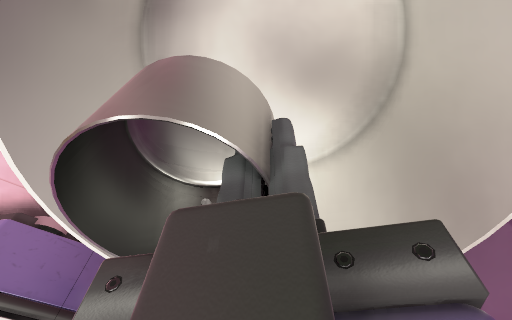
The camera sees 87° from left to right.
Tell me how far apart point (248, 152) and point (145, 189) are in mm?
108

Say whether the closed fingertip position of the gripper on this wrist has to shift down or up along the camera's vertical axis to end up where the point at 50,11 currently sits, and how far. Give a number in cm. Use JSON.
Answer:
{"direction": "up", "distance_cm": 7.6}

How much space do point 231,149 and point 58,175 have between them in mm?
100

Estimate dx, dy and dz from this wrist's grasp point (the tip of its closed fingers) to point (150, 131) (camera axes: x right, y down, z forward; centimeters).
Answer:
(-7.7, -0.8, 2.4)

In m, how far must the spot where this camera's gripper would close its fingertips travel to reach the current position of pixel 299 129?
0.235

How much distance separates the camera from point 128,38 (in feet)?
0.913

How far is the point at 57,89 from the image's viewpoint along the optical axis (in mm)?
193

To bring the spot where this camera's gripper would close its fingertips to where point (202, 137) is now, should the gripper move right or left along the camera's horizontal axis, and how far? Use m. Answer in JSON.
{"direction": "left", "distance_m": 0.043}

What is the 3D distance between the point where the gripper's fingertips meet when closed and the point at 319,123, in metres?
0.238

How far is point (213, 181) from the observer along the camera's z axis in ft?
0.678

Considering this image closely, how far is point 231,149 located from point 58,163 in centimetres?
10.1

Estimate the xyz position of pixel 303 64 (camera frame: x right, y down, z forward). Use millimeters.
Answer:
(57, -115, 329)

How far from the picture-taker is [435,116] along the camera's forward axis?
25.8cm

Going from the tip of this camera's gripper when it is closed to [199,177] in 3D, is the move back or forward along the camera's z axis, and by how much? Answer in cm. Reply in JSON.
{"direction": "forward", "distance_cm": 4.7}

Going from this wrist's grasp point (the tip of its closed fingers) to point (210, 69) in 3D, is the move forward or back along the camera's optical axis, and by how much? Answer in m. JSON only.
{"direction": "back", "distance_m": 0.021}

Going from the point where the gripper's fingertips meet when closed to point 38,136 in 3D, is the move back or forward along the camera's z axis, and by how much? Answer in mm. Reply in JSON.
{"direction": "forward", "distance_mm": 25}

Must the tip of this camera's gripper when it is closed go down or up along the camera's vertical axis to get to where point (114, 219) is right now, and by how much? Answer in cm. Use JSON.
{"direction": "down", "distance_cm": 4.4}

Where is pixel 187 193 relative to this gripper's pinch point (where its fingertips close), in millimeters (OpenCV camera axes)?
(-57, 35, 42)

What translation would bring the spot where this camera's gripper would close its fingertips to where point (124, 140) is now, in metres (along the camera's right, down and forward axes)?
(-0.092, -0.002, 0.019)

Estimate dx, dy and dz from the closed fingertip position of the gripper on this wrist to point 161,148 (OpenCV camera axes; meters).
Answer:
(-0.073, 0.003, 0.032)
